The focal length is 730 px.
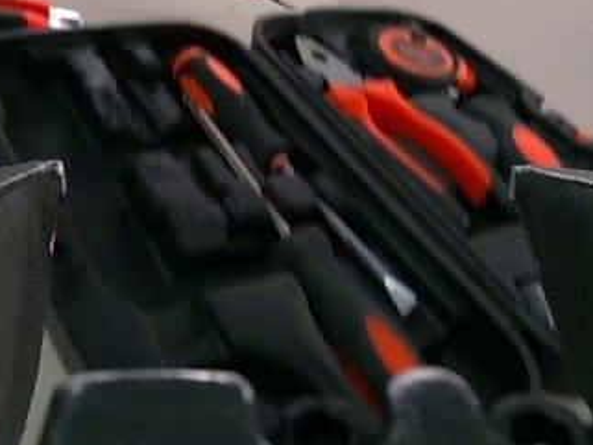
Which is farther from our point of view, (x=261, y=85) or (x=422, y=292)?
(x=261, y=85)

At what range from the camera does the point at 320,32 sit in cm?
40.3

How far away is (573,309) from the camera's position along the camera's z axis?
90 millimetres

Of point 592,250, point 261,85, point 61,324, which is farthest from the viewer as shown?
point 261,85

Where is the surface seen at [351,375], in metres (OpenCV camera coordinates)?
(0.017, 0.047, 0.234)

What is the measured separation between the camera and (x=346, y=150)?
1.028 feet

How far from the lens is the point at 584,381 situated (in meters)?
0.087

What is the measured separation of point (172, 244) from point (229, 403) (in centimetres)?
20.9

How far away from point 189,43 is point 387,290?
16.3cm

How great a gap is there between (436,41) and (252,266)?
224 mm

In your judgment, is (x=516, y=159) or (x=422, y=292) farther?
(x=516, y=159)

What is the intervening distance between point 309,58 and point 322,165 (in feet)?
0.286

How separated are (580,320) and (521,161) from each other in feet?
0.886

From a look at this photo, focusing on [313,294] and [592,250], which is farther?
[313,294]

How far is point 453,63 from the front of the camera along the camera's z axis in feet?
1.346

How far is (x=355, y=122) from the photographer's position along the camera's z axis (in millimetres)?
330

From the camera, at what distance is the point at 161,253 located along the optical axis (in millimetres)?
261

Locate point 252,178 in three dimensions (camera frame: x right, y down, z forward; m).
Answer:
(-0.018, -0.018, 0.293)

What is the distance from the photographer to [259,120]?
1.048 feet

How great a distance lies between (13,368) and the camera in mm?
76

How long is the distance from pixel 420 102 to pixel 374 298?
14.2cm

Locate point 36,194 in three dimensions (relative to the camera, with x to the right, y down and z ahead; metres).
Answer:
(-0.033, -0.004, 0.090)

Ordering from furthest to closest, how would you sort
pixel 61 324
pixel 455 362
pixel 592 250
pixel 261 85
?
pixel 261 85 > pixel 455 362 > pixel 61 324 > pixel 592 250
